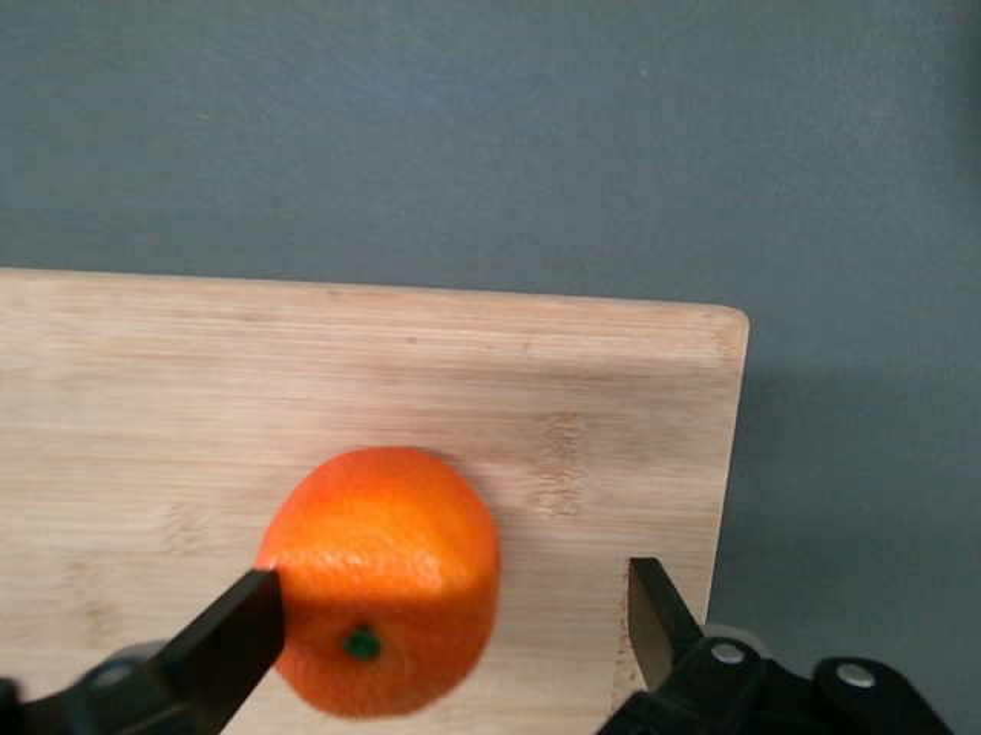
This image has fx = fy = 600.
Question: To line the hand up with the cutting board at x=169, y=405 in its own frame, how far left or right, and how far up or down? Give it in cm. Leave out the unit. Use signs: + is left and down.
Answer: (+9.3, -5.0)

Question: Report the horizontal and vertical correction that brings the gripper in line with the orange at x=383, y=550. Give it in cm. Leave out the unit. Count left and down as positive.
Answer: (+1.7, -2.0)

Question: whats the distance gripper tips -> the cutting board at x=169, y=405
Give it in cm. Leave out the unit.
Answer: 11.0

